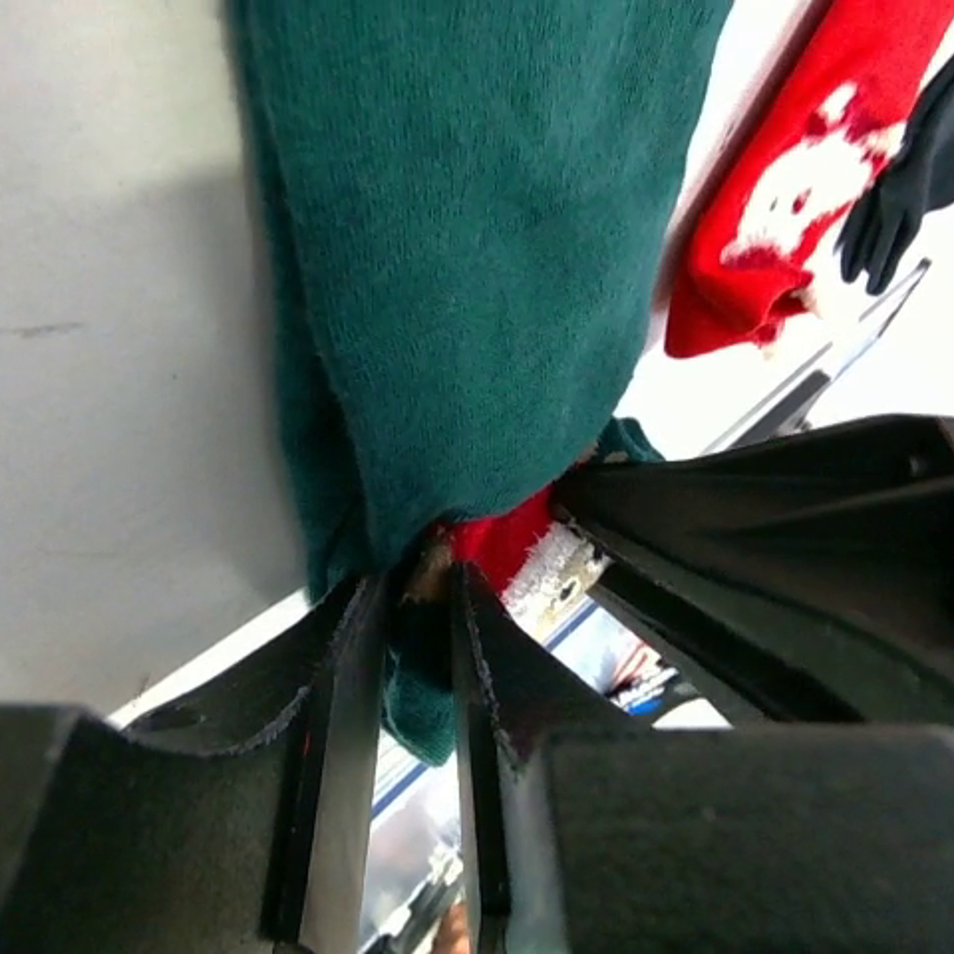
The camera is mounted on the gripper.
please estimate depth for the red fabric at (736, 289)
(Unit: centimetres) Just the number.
18.3
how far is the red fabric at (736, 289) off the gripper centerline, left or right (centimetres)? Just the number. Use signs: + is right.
7.3
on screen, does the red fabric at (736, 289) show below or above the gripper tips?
above
